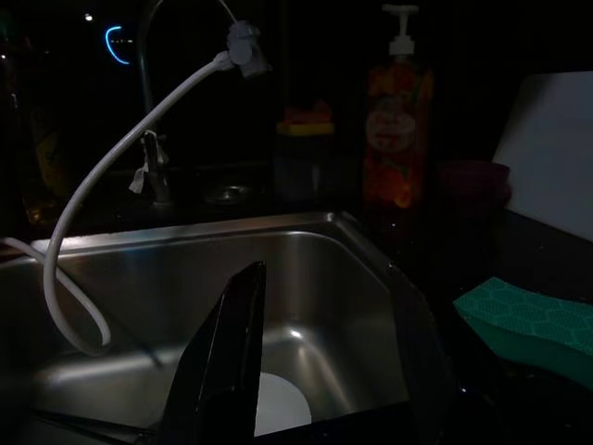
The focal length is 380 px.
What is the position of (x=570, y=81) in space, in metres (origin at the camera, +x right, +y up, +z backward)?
(0.361, 0.179, -0.480)

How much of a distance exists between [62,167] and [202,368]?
53.9 centimetres

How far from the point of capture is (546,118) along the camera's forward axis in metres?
0.50

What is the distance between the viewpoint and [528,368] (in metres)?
0.24

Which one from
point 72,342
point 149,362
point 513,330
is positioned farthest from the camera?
point 149,362

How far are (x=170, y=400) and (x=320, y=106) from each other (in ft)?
1.83

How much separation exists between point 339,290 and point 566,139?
1.149 ft

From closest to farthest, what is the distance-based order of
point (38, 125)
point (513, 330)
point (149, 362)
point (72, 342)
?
1. point (513, 330)
2. point (72, 342)
3. point (38, 125)
4. point (149, 362)

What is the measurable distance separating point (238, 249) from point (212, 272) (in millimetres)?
49

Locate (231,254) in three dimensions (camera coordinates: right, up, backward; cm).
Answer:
(-8.9, -5.1, -54.0)

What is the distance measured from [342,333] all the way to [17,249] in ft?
1.43

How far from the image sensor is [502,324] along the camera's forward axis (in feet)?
0.81

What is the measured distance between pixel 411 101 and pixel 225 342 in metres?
0.48

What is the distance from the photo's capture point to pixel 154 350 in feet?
1.79

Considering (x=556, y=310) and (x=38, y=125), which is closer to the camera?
(x=556, y=310)

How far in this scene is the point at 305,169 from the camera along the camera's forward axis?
1.875 ft

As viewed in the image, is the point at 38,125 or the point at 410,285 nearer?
the point at 410,285

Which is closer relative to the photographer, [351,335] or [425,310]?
[425,310]

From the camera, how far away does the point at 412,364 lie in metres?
0.09

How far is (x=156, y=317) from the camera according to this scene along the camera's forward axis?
1.765 feet

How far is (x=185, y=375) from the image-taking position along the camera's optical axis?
69 mm

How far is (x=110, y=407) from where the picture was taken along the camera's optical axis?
483 mm

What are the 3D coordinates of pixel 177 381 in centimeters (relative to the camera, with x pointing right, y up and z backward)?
(-2.1, -3.0, -6.8)
